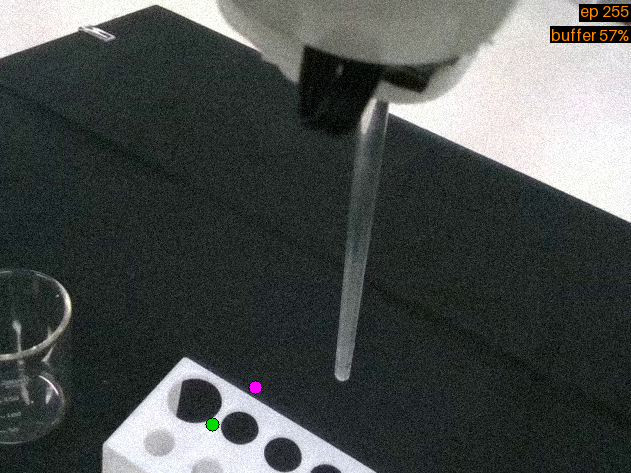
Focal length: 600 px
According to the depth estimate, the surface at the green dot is 34.6 cm from the camera.
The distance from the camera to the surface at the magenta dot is 46.8 cm.
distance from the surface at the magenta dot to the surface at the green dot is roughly 12.3 cm
